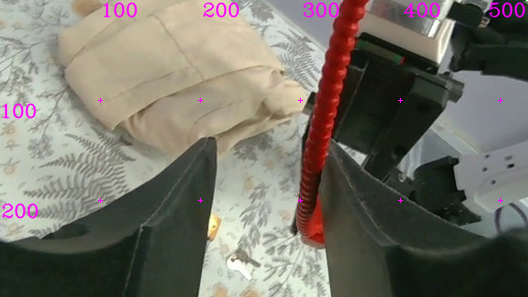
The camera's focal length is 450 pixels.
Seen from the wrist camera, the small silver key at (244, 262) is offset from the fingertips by 32 millimetres to the left.
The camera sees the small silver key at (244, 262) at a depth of 504 millimetres.
